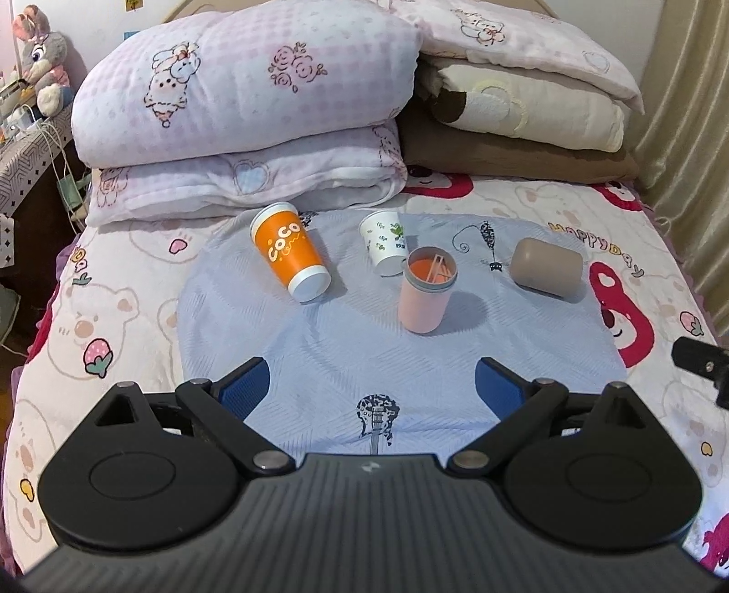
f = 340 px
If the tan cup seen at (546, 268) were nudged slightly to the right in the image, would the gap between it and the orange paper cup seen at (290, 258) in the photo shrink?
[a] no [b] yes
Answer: a
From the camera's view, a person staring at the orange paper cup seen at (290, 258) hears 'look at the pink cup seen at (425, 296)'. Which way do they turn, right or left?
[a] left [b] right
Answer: b
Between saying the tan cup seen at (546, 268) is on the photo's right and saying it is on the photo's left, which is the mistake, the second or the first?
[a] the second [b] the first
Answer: a
